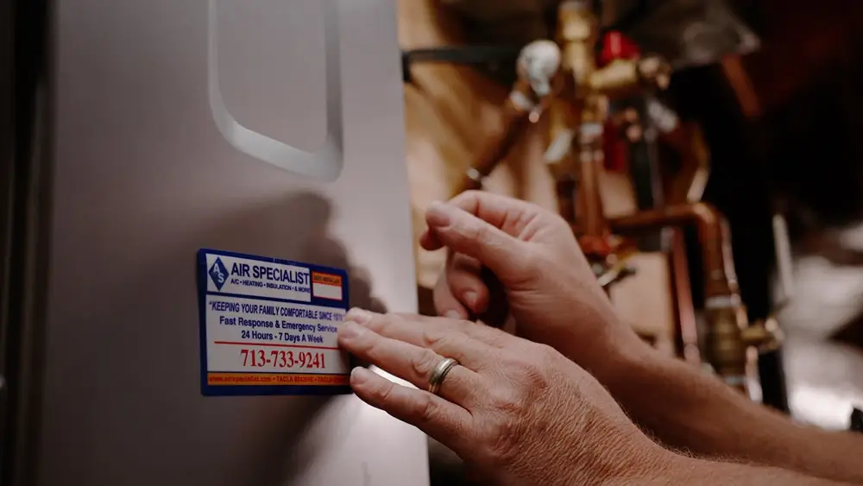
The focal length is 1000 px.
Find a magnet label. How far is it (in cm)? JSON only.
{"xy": [270, 326], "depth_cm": 51.6}
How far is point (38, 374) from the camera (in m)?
0.425
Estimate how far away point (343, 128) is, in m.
0.571
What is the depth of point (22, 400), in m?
0.422
